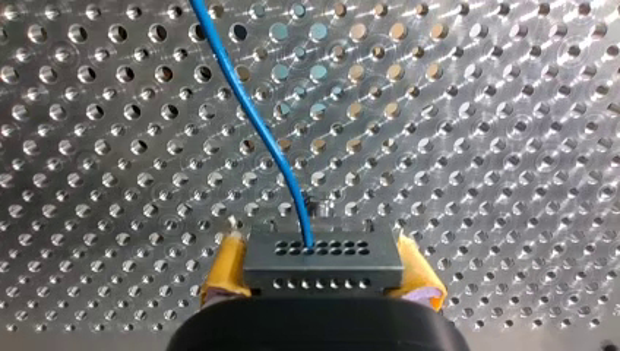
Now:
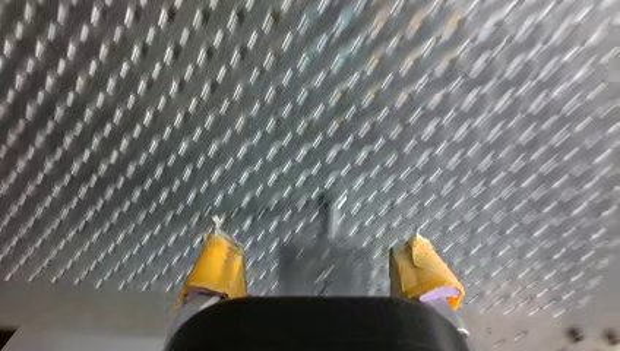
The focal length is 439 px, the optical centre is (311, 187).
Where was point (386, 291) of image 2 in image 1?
hidden
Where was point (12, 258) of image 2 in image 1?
out of view
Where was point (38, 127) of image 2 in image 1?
out of view
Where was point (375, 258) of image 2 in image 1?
hidden
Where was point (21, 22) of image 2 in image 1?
out of view
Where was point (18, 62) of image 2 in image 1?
out of view
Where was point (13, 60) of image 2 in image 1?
out of view
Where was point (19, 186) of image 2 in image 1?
out of view
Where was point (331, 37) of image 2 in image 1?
out of view
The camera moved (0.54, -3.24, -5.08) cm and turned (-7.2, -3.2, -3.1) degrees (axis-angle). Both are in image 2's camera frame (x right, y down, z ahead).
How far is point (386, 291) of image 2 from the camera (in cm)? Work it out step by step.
Same point in image 1: hidden, so can't triangulate
Estimated depth ≈ 35.7 cm
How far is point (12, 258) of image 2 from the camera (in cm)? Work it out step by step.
Same point in image 1: out of view, so can't triangulate
Estimated depth ≈ 36.7 cm
